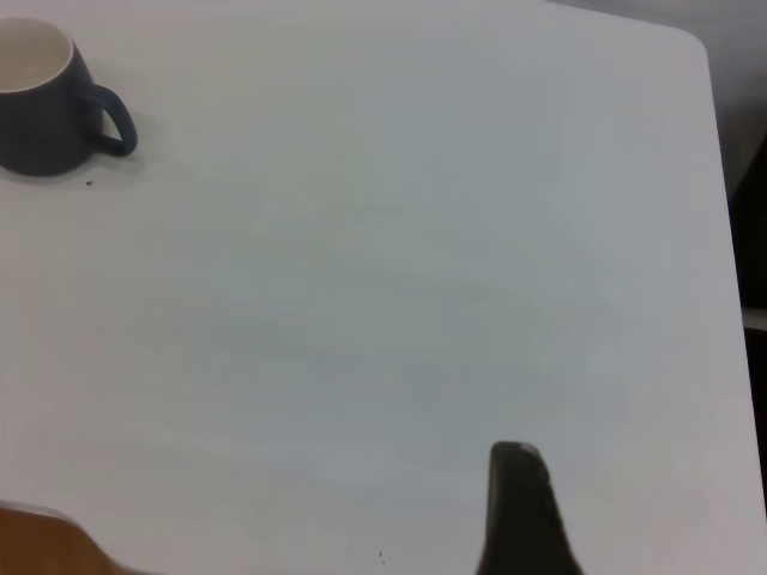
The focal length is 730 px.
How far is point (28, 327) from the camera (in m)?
0.503
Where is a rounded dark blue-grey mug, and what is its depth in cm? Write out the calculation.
Location: (54, 107)
Endpoints: (68, 36), (68, 169)
Apparent size = 169 - 36 = 133 px
Physical size ≈ 9.8 cm
Distance = focal length * physical size / apparent size = 730 * 9.8 / 133 = 53.8 cm
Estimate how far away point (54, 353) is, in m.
0.495
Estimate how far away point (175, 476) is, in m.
0.462
